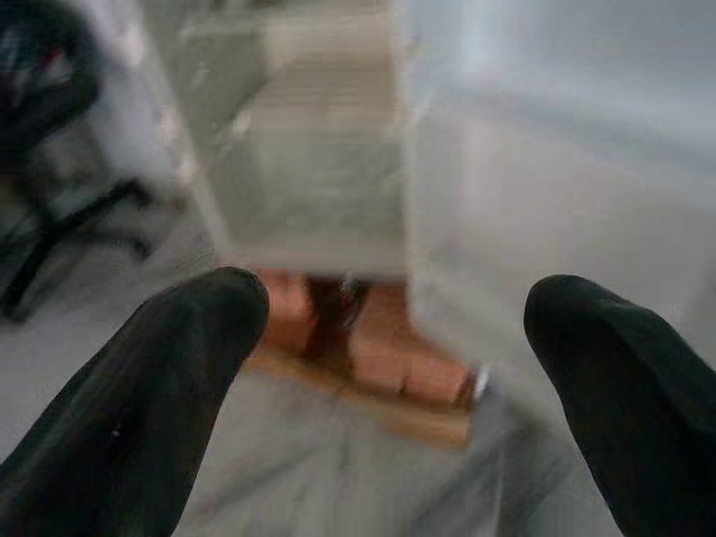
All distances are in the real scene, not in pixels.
A straight line from point x=697, y=361 to point x=625, y=449 would be 0.7 inches long.
Measured from the camera, the closer of point x=276, y=266 and point x=625, y=449 is point x=625, y=449.
Point x=226, y=378 and point x=179, y=326 sit about 0.8 inches from each other.
In camera coordinates, point x=697, y=361 has a depth of 2.5 inches.
Measured in 3D, the distance from point x=629, y=336 to point x=276, y=266 is 32.1 inches.
In this image, the depth of point x=226, y=378 is roughly 3.4 inches.
Looking through the camera, point x=179, y=326 is about 2.8 inches away.
